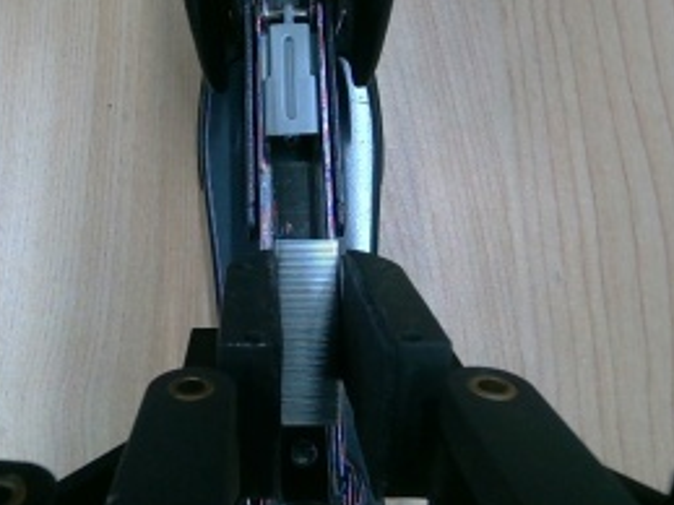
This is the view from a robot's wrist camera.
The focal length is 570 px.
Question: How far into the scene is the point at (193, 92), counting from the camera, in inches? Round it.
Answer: 7 inches

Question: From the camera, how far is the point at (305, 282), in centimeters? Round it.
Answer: 10 centimeters

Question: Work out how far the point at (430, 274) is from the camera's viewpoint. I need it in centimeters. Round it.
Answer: 17 centimeters

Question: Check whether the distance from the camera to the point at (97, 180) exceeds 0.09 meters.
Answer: yep

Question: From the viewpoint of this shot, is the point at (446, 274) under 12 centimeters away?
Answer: nope

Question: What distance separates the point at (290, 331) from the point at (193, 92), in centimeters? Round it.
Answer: 10 centimeters

